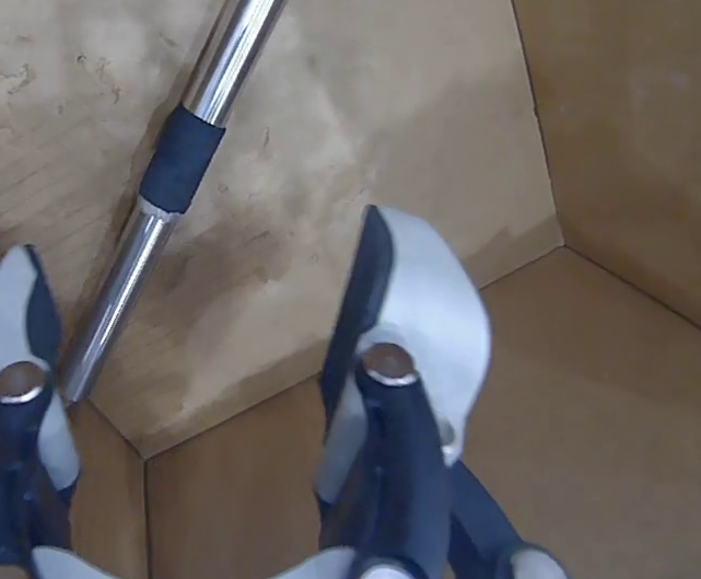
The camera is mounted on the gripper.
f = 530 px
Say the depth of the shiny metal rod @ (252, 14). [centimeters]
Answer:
Roughly 15.3 cm from the viewpoint.
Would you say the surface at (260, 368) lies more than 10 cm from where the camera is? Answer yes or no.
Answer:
Yes
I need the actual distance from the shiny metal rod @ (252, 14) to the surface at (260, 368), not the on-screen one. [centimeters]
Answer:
They're about 15.3 cm apart.
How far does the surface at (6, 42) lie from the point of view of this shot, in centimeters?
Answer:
About 13.5 cm.
